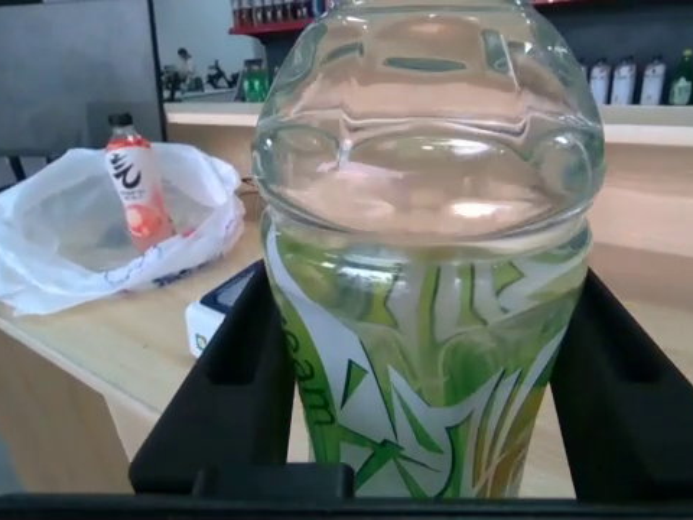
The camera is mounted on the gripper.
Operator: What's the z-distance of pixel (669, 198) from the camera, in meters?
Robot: 0.530
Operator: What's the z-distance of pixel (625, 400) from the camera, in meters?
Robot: 0.073
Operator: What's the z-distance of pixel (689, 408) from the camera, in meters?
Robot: 0.070
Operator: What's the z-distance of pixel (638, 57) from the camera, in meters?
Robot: 1.682
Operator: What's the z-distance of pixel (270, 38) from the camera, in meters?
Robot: 2.388
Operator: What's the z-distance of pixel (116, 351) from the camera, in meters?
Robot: 0.515
